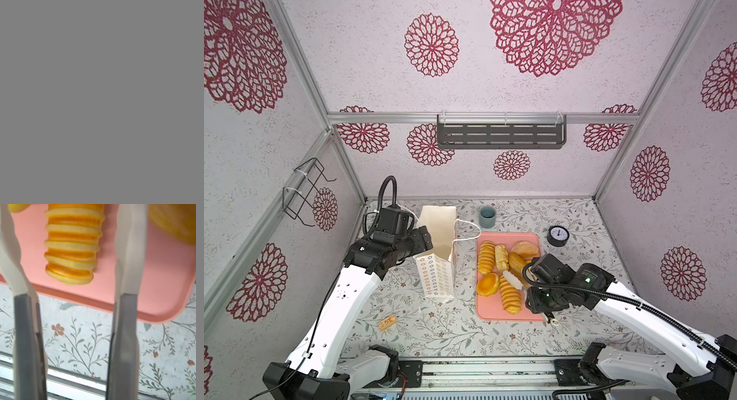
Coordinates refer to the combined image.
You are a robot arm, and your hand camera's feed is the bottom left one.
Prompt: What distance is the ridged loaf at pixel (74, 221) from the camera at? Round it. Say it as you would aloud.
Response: seventeen centimetres

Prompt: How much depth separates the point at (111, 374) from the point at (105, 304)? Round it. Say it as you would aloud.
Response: seventeen centimetres

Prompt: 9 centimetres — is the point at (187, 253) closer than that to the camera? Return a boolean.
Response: false

